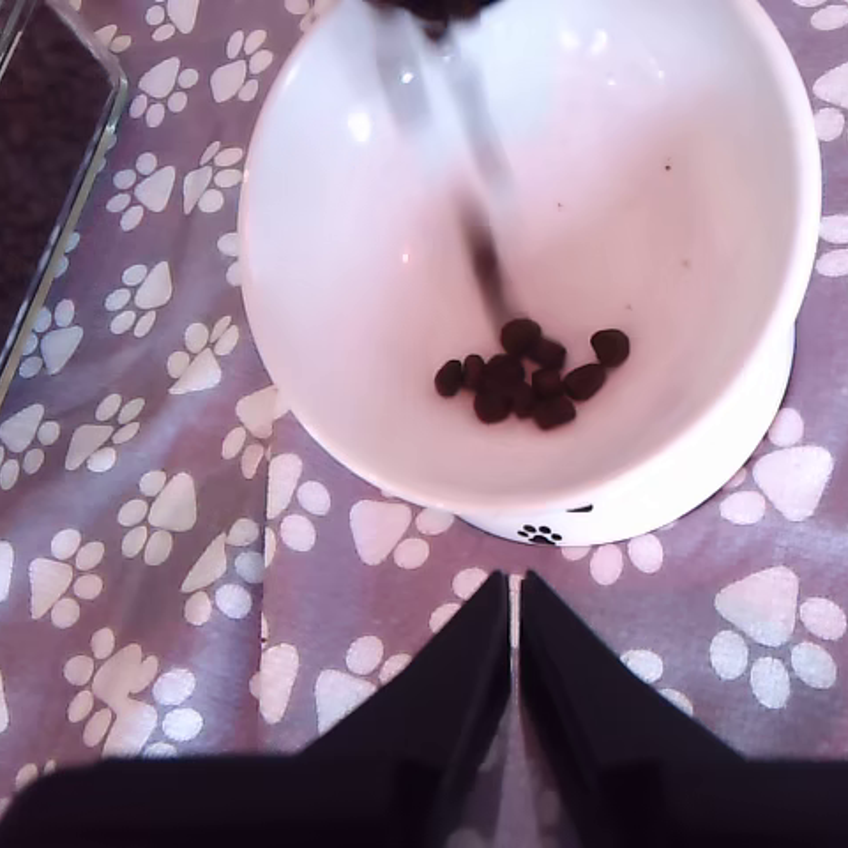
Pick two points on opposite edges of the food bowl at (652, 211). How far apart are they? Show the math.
Physical span ≈ 12.7 cm
Edges: (244, 272), (808, 272)
Apparent span = 808 - 244 = 564 px
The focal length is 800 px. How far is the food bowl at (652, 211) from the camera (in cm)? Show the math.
Distance from the camera = focal length * physical span / apparent span = 800 * 12.7 / 564 = 18.0 cm
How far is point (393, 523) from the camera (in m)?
0.24
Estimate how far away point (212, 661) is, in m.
0.23
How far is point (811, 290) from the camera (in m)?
0.22
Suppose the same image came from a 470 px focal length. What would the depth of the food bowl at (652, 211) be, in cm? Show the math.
Distance from the camera = focal length * physical span / apparent span = 470 * 12.7 / 564 = 10.6 cm
